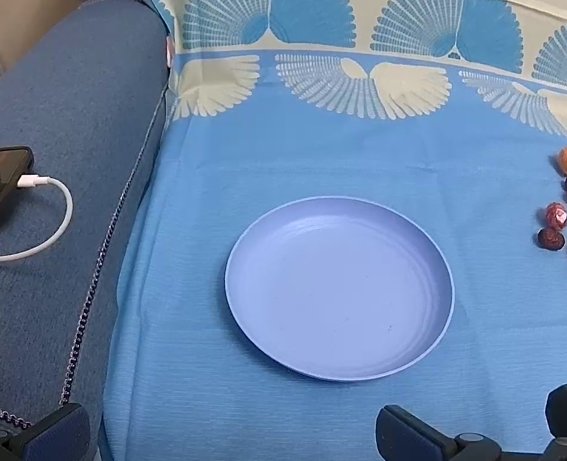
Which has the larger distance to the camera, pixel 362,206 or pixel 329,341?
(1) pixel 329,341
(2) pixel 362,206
2
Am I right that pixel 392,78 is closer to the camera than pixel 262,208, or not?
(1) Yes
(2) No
2
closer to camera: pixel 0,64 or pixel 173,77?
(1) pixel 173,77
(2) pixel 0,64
1
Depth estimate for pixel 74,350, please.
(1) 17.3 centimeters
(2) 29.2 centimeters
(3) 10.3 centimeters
2
